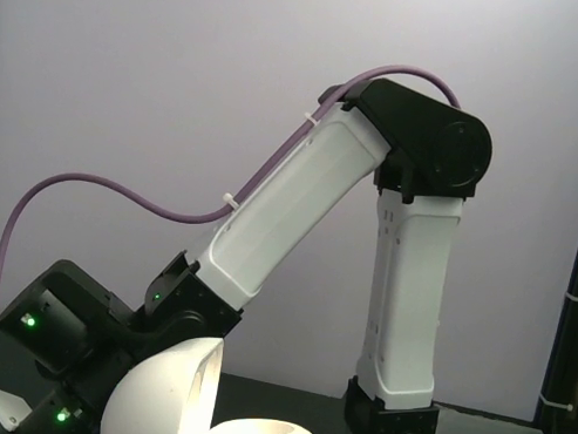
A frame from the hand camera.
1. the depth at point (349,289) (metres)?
0.817 m
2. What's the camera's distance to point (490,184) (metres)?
0.769 m
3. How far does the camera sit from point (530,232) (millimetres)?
768 mm
